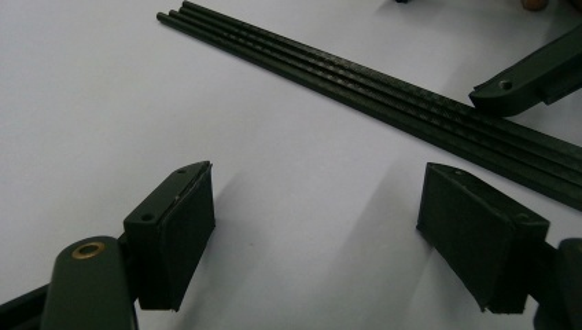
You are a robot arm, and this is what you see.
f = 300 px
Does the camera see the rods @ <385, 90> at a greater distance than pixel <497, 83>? Yep.
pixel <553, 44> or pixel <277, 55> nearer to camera Pixel <553, 44>.
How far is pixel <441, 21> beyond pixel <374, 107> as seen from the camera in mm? 33 mm.
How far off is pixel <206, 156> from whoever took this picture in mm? 117 mm.
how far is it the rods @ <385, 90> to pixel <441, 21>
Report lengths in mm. 66 mm.
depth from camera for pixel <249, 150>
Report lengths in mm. 118 mm.
